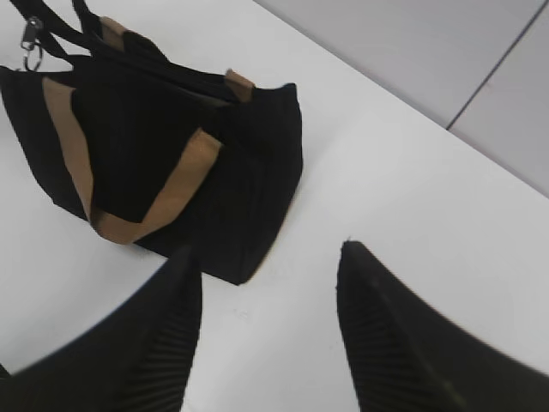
Q1. In this image, which is closer: the spot at pixel [501, 328] or the spot at pixel [107, 165]?
A1. spot at pixel [107, 165]

Q2. Estimate how far from the lens the spot at pixel [502, 202] is. In meters, please. Leave out the unit.
A2. 0.523

Q3. What's the z-distance of the spot at pixel [267, 326] from the camera (meters)? Leave out the unit.
A3. 0.446

